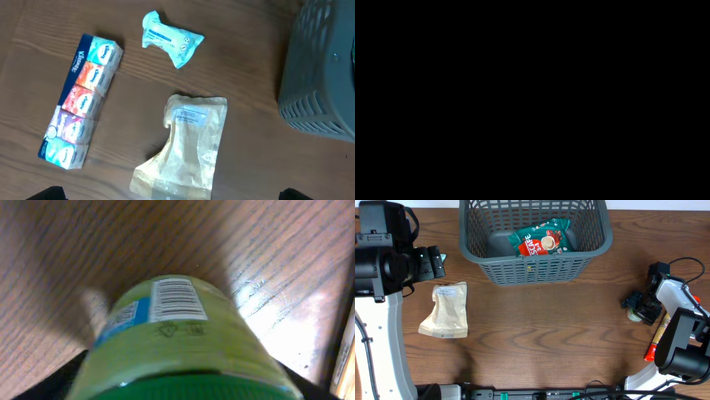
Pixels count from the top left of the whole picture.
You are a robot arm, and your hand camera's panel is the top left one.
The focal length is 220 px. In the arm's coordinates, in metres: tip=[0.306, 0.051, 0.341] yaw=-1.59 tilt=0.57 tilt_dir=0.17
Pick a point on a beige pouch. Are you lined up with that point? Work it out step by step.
Beige pouch: at (183, 152)
Spot straight below the gripper: (191, 157)
Offset right in the picture ≈ -0.013 m
Offset up in the picture ≈ 0.010 m
Picture right, in the arm's axes = (cos(yaw), sin(yaw)) = (cos(-1.59), sin(-1.59)) = (-0.019, -1.000)
Picture up, in the arm's axes = (-sin(yaw), cos(yaw)) = (1.000, -0.019)
Move = offset right × picture right + offset up × picture up = -0.013 × (-0.019, -1.000) + 0.010 × (1.000, -0.019) = (0.010, 0.013) m
Goal = tip + move = (0.306, 0.051) + (0.010, 0.013) = (0.316, 0.064) m
Distance to move = √(0.010² + 0.013²) = 0.016 m
Lined up (within 0.02 m)? 0.016 < 0.02, so yes
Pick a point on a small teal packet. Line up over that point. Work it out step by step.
Small teal packet: at (171, 39)
Spot straight below the gripper: (191, 157)
Offset right in the picture ≈ -0.036 m
Offset up in the picture ≈ 0.228 m
Picture right, in the arm's axes = (cos(yaw), sin(yaw)) = (cos(-1.59), sin(-1.59)) = (-0.019, -1.000)
Picture up, in the arm's axes = (-sin(yaw), cos(yaw)) = (1.000, -0.019)
Move = offset right × picture right + offset up × picture up = -0.036 × (-0.019, -1.000) + 0.228 × (1.000, -0.019) = (0.229, 0.032) m
Goal = tip + move = (0.306, 0.051) + (0.229, 0.032) = (0.535, 0.083) m
Distance to move = √(0.229² + 0.032²) = 0.231 m
Already lined up (within 0.02 m)? 0.231 ≥ 0.02, so no
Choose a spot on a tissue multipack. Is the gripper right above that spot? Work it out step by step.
Tissue multipack: at (82, 101)
Spot straight below the gripper: (191, 157)
Offset right in the picture ≈ -0.208 m
Offset up in the picture ≈ 0.105 m
Picture right, in the arm's axes = (cos(yaw), sin(yaw)) = (cos(-1.59), sin(-1.59)) = (-0.019, -1.000)
Picture up, in the arm's axes = (-sin(yaw), cos(yaw)) = (1.000, -0.019)
Move = offset right × picture right + offset up × picture up = -0.208 × (-0.019, -1.000) + 0.105 × (1.000, -0.019) = (0.109, 0.206) m
Goal = tip + move = (0.306, 0.051) + (0.109, 0.206) = (0.415, 0.257) m
Distance to move = √(0.109² + 0.206²) = 0.233 m
Lined up (within 0.02 m)? 0.233 ≥ 0.02, so no
